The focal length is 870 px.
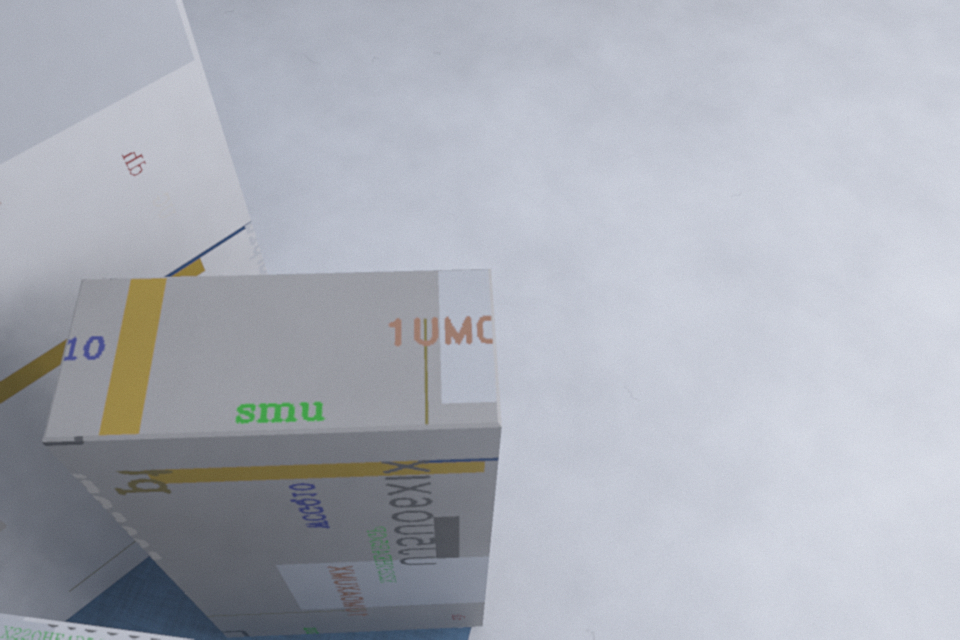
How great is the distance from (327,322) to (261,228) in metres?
0.254

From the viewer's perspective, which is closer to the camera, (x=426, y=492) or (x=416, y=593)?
(x=426, y=492)

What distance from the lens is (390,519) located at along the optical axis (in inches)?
9.10

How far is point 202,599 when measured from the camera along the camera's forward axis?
0.286m

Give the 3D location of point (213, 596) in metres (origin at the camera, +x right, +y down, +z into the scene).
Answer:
(-0.087, 0.090, 0.283)

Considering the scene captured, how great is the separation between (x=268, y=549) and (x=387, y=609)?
7.5 centimetres

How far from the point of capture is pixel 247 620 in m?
0.311

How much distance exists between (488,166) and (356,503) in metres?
0.277

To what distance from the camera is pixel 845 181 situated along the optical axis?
46.3 cm

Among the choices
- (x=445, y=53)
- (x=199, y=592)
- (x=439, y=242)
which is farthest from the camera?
(x=445, y=53)

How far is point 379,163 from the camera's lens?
1.519 ft

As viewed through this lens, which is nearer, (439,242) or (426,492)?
(426,492)

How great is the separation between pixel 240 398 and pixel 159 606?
0.189m

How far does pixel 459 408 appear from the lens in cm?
18.8

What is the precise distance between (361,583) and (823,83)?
393 millimetres

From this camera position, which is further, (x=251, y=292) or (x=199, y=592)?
(x=199, y=592)

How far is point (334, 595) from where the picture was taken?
289mm

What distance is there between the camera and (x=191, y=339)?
0.196 metres

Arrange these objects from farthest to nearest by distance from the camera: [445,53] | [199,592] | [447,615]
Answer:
[445,53] > [447,615] > [199,592]

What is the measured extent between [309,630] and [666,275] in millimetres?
231

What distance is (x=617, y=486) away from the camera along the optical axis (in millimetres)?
367

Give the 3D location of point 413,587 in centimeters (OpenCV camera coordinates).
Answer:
(-2.2, 8.7, 28.6)

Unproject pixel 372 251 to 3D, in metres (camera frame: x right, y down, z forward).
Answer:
(-0.053, -0.034, 0.431)
